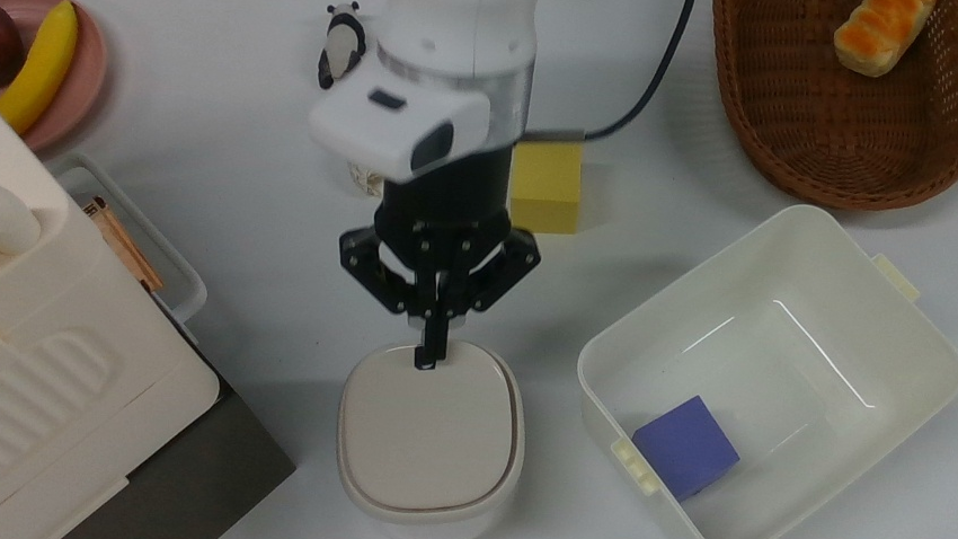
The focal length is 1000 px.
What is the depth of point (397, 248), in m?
0.61
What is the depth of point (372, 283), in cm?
62.6
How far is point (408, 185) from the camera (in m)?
0.57
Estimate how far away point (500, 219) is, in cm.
61.7
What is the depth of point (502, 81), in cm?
52.8
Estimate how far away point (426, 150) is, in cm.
51.1
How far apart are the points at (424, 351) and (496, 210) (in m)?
0.13
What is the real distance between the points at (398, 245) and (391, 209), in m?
0.03
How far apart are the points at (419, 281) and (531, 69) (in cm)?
15.9
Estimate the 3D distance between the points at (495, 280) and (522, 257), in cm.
2.4
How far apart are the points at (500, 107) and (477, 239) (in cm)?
11.1
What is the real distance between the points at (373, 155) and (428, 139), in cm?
2.9
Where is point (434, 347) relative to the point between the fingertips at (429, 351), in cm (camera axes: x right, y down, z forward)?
0.4, -0.3, -1.1
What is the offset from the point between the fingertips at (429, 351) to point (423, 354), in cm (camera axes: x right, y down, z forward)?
-0.3, 0.1, -1.4
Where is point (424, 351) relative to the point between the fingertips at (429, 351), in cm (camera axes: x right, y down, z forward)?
-0.2, -0.1, -1.6
